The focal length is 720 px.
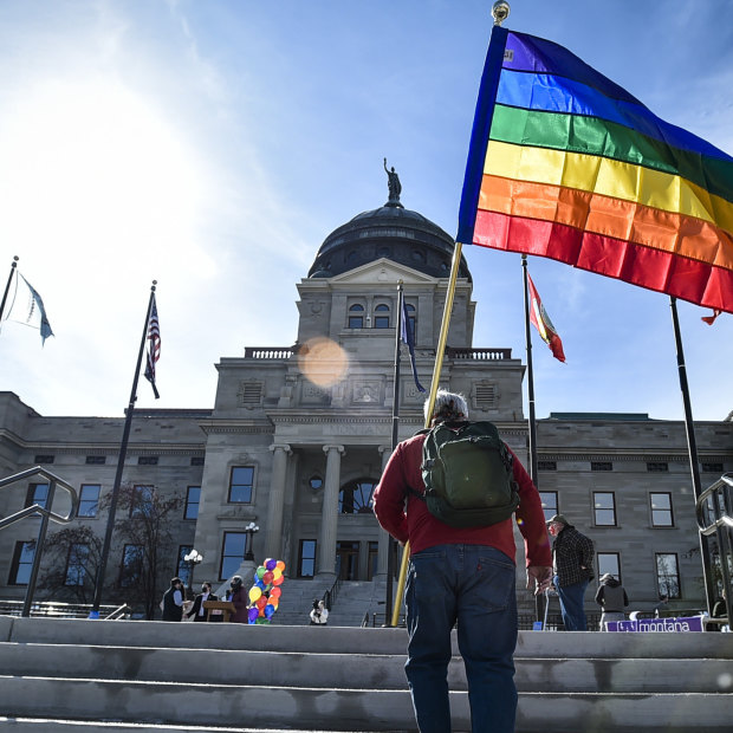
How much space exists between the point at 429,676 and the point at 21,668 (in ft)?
11.9

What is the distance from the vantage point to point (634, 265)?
748 cm

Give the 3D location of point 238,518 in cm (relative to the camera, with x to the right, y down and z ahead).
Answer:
(-659, 780, 3678)

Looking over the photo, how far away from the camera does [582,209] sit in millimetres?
7641

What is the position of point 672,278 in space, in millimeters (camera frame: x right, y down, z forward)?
(3134, -903, 7348)

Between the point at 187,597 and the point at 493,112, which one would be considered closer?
the point at 493,112

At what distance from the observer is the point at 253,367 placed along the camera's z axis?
1615 inches

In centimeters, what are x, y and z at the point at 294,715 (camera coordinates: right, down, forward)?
(-48, 233, 479)

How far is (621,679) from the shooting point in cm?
533

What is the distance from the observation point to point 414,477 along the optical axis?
4.30 metres

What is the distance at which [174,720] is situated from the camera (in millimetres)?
4770

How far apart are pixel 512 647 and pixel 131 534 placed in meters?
39.7

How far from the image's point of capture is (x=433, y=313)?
44.3 m

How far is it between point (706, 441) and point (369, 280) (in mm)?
21733

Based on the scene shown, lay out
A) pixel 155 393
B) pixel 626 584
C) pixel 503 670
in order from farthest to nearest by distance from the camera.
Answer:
pixel 626 584 > pixel 155 393 > pixel 503 670

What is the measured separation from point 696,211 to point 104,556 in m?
21.1

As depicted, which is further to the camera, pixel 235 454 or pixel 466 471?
pixel 235 454

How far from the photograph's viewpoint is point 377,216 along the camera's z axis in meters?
52.3

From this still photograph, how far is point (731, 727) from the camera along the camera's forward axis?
15.3 ft

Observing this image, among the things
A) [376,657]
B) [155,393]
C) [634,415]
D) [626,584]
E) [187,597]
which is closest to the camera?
[376,657]

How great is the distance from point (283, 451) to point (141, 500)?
1000 centimetres

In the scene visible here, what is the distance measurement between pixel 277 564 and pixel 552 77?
1777cm

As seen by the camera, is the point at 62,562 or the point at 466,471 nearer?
the point at 466,471
